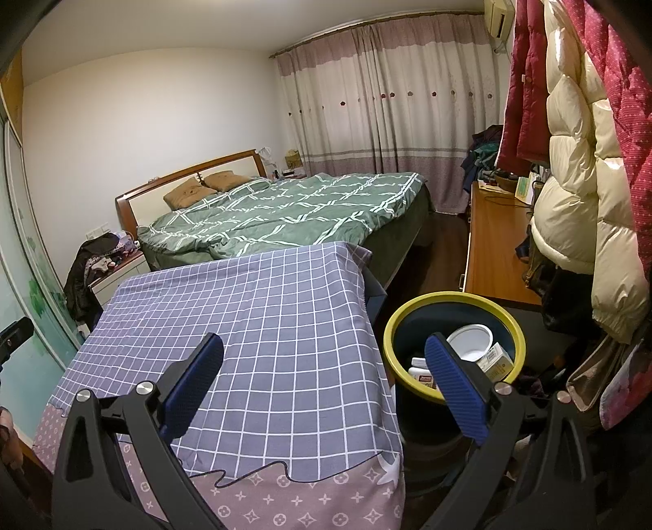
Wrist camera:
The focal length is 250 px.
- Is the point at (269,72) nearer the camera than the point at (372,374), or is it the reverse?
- the point at (372,374)
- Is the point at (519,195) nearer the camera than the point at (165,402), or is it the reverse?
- the point at (165,402)
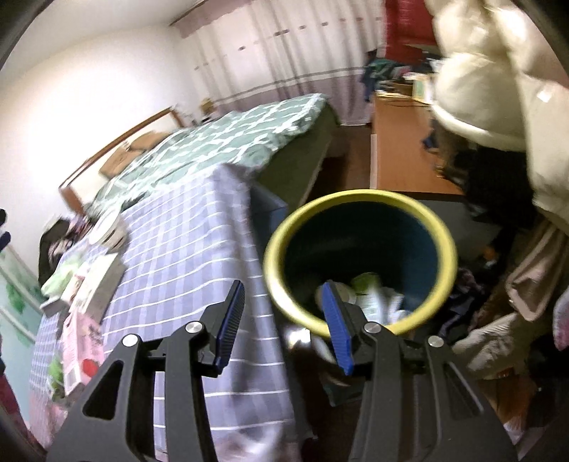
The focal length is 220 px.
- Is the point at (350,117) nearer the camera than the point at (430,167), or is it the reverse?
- the point at (430,167)
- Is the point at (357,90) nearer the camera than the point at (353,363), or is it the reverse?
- the point at (353,363)
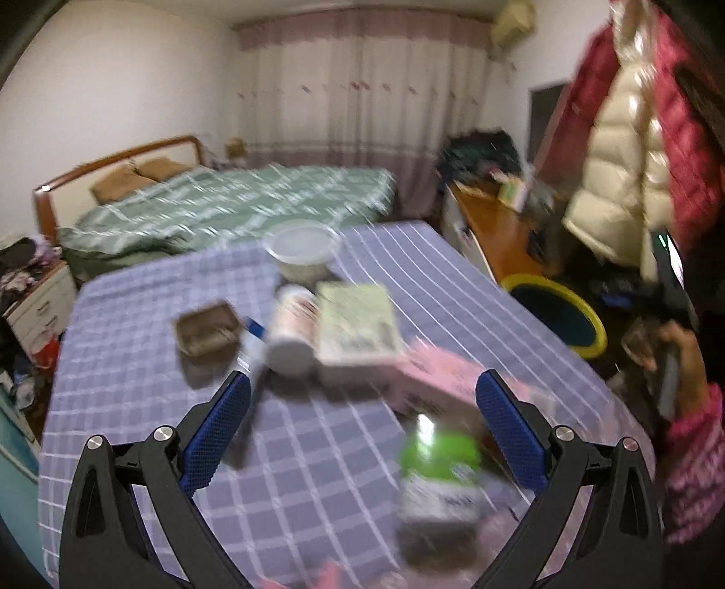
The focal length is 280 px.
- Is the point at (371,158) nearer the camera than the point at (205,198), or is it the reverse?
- the point at (205,198)
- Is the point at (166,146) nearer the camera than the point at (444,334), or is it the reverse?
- the point at (444,334)
